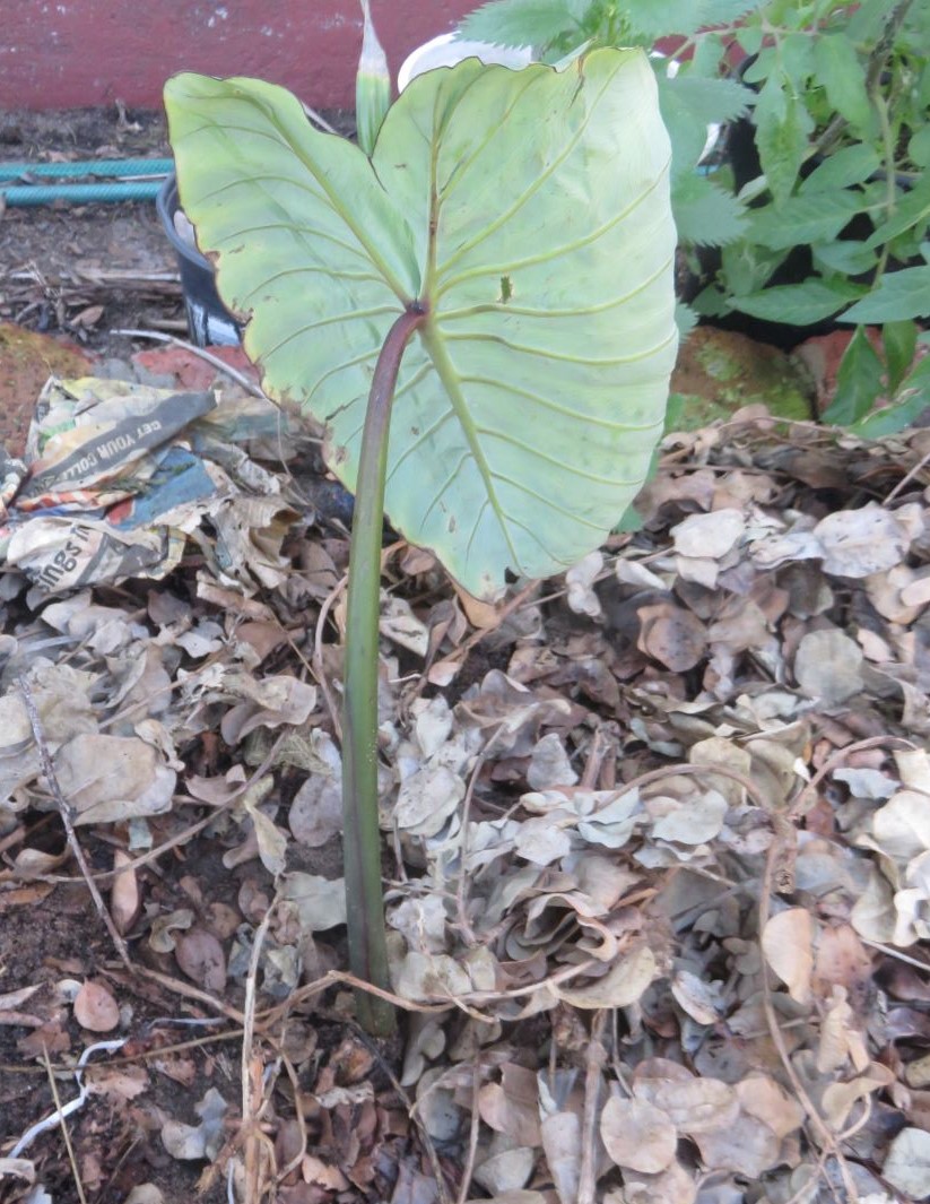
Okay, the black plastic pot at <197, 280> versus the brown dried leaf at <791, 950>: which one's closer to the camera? the brown dried leaf
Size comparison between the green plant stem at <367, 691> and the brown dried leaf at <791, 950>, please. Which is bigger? the green plant stem
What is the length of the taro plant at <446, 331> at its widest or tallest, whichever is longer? 0.429 m
